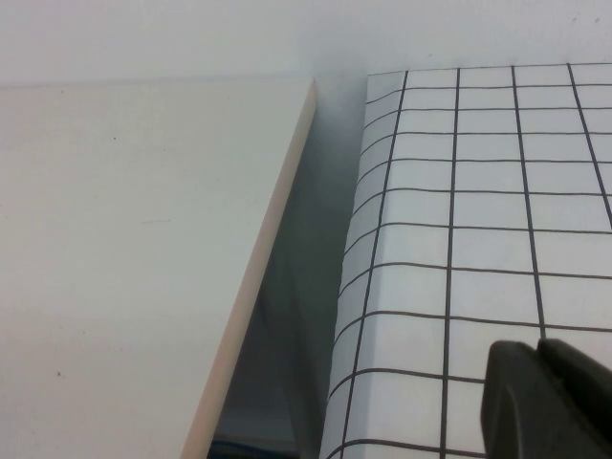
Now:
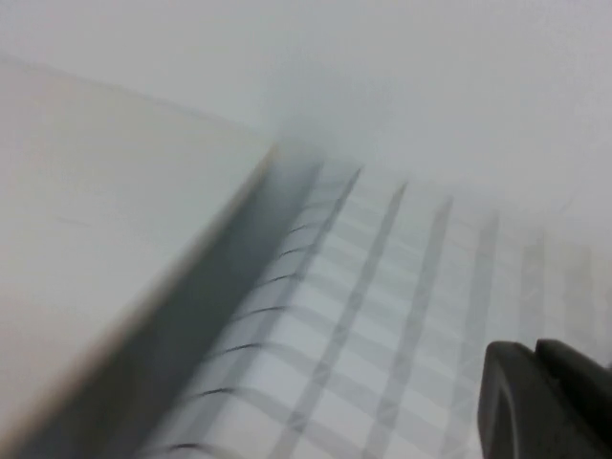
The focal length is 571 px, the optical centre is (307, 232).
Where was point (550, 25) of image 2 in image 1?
out of view
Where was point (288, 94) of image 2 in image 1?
[312, 16]
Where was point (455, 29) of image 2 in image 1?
out of view
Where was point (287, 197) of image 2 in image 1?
[345, 122]
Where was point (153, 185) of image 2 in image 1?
[212, 155]
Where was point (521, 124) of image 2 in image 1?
out of view
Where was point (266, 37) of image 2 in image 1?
out of view
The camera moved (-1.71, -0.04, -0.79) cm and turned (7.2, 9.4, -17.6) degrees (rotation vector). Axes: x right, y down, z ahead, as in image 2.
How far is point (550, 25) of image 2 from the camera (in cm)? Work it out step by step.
Match in image 1: out of view, so can't triangulate
Depth by eye ≈ 53.5 cm
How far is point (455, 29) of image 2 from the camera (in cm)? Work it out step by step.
Match in image 1: out of view, so can't triangulate
Depth by eye ≈ 55.7 cm
